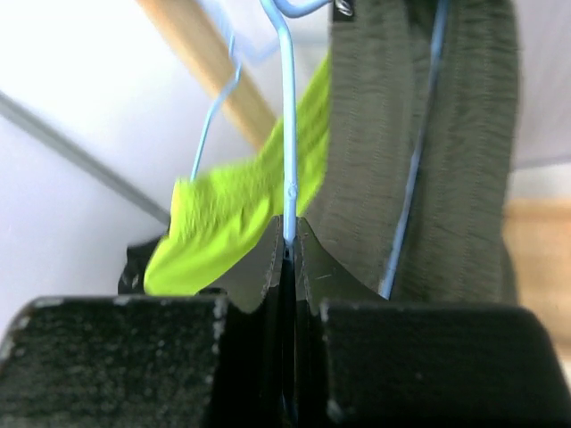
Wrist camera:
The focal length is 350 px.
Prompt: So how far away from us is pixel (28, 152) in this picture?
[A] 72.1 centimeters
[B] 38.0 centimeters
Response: A

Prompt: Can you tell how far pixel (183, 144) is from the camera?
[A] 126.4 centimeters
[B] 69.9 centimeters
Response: B

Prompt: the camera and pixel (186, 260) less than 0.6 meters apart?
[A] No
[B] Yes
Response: B

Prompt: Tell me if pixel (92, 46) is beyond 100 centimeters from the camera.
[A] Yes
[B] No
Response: B

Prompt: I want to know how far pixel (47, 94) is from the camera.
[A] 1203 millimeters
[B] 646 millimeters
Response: B

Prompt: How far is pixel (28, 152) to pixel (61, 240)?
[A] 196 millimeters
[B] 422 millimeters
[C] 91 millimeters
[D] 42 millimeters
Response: A

